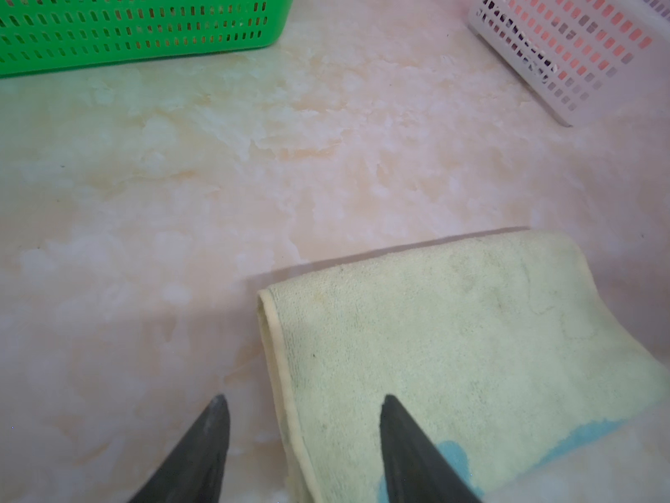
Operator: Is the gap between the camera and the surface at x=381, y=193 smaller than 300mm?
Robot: Yes
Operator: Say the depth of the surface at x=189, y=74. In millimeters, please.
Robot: Somewhere near 232mm.
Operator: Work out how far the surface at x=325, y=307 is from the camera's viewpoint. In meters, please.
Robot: It's roughly 0.169m from the lens.
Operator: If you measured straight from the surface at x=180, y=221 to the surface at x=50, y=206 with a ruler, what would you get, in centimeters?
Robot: Roughly 7.9cm in a straight line.
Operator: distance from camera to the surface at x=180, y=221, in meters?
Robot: Around 0.183m.
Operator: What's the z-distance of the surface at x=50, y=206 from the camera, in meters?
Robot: 0.160m or so.
